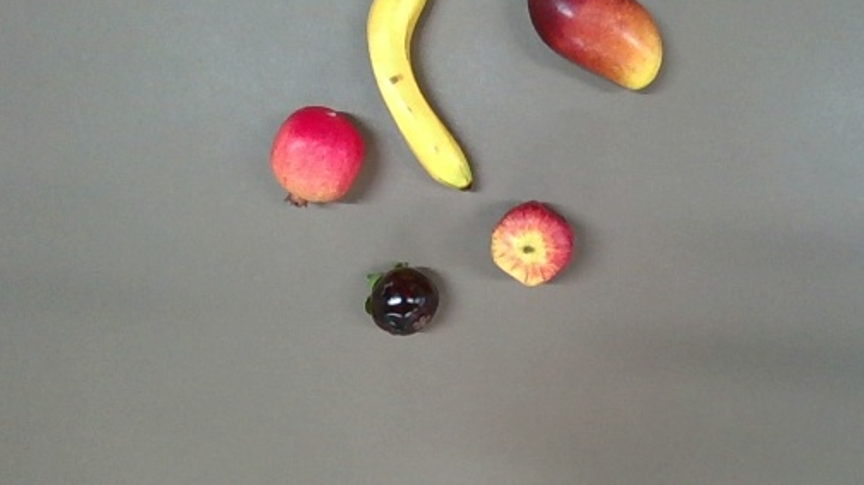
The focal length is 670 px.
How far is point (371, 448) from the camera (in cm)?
65.2
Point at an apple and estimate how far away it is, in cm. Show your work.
Pixel: (532, 242)
Edge pixels: (505, 216), (561, 272)
Span in pixels = sqrt((561 - 505)^2 + (272 - 216)^2) = 79 px
Physical span: about 6.4 cm
Depth = focal length * physical span / span in pixels = 670 * 6.4 / 79 = 54.3 cm
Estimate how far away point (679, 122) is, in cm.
56.8
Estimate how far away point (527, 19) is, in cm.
56.1
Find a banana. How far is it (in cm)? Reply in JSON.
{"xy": [410, 76], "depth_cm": 54.8}
